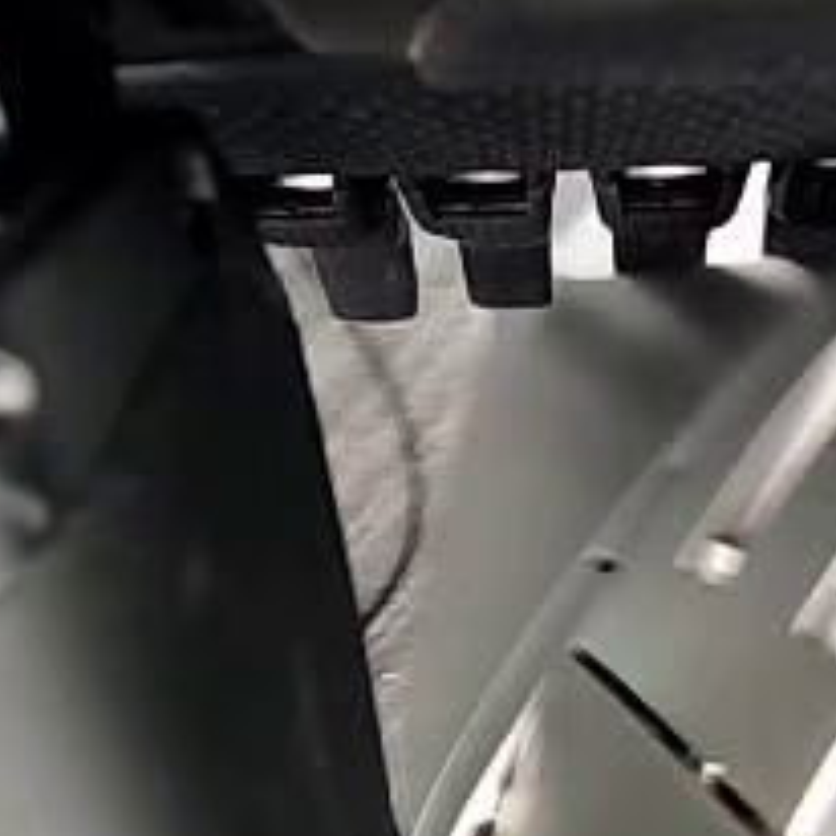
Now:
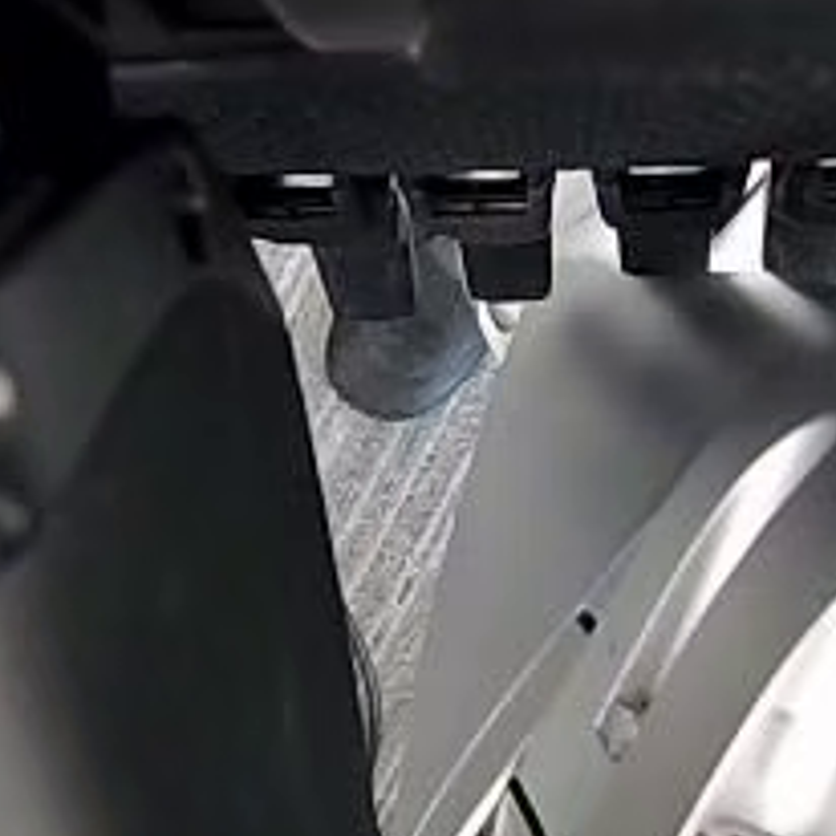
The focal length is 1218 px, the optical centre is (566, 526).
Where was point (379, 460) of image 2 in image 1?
hidden
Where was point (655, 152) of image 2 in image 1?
on the gripper
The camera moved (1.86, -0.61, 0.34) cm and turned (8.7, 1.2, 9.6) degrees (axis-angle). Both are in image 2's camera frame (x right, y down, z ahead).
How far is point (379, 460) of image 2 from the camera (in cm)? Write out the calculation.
Same point in image 1: hidden, so can't triangulate
Depth ≈ 62.7 cm
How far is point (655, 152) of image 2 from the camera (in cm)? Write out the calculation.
Same point in image 1: it moves with the camera, so can't triangulate
Depth ≈ 9.0 cm
